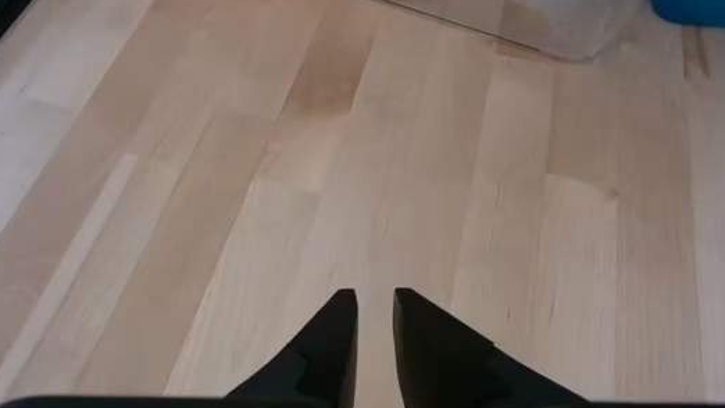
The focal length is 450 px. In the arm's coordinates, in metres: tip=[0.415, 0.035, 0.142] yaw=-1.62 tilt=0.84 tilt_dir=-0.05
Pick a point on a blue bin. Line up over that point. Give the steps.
Blue bin: pixel (722, 0)
Going straight down, the gripper lands at: (349, 393)
Offset right in the image ~ 0.278 m
Offset up in the image ~ 0.268 m
Image right, in the arm's axes = (cos(yaw), sin(yaw)) = (cos(-1.62), sin(-1.62)) = (-0.049, -0.999)
Image up, in the arm's axes = (-sin(yaw), cos(yaw)) = (0.999, -0.049)
Move = offset right * image right + offset up * image up = 0.278 * (-0.049, -0.999) + 0.268 * (0.999, -0.049) = (0.254, -0.291) m
Goal = tip + move = (0.415, 0.035) + (0.254, -0.291) = (0.669, -0.256) m
Distance to move = sqrt(0.254**2 + (-0.291)**2) = 0.386 m
Lined up to begin with (within 0.02 m)? 0.386 >= 0.02, so no
